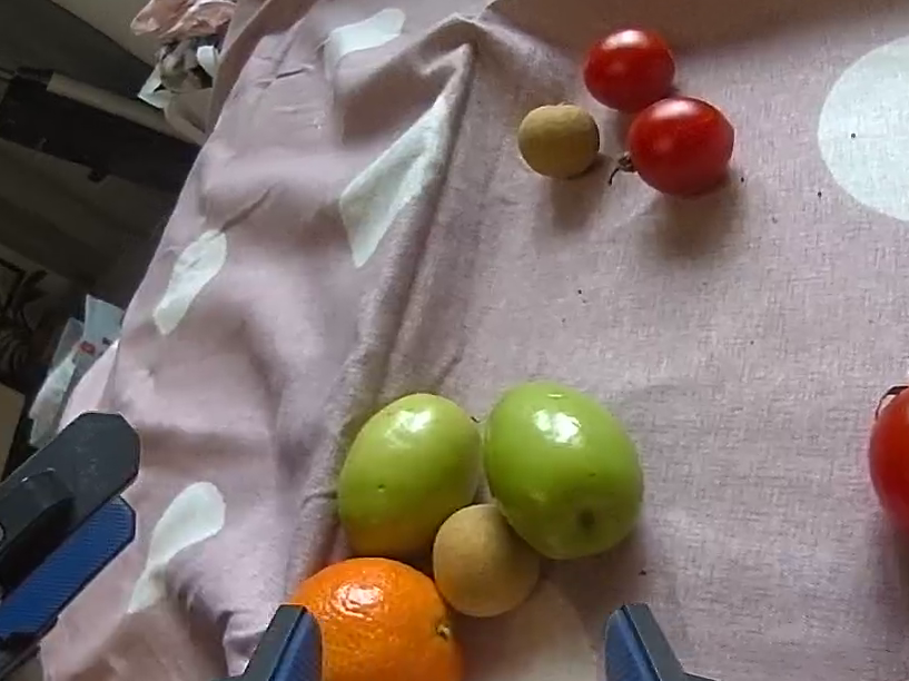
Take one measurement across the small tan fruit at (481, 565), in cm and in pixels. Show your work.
Physical span ≈ 2.6 cm
Endpoints: (445, 522), (515, 606)
Span in the image = √((515 - 445)² + (606 - 522)²) = 109 px
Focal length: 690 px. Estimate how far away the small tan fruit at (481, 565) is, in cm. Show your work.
Depth = focal length × physical span / span in the image = 690 × 2.6 / 109 = 16.5 cm
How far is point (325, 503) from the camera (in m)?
0.18
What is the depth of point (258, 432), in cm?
27.3
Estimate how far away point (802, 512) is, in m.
0.13
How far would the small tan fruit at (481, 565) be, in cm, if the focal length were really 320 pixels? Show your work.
Depth = focal length × physical span / span in the image = 320 × 2.6 / 109 = 7.6 cm
